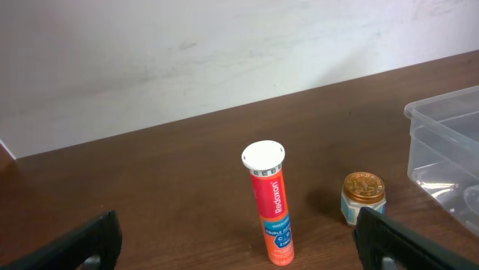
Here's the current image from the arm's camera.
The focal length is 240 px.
The small gold-lidded jar is positioned to the gripper's right.
The container at (443,168) is positioned to the gripper's right.
The white cap is positioned to the gripper's right.
